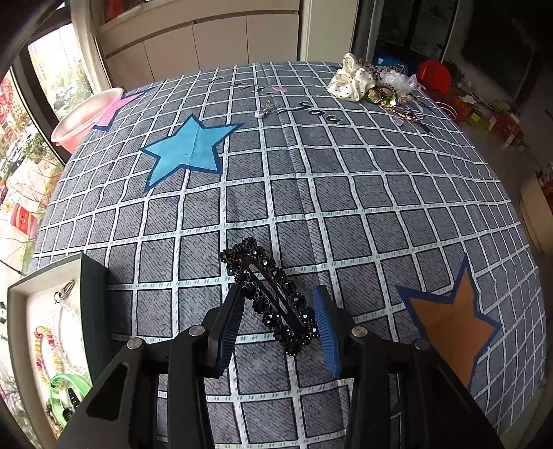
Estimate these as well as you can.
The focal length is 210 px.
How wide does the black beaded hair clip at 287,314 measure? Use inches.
1.1 in.
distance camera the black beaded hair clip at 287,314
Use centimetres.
11.5 cm.
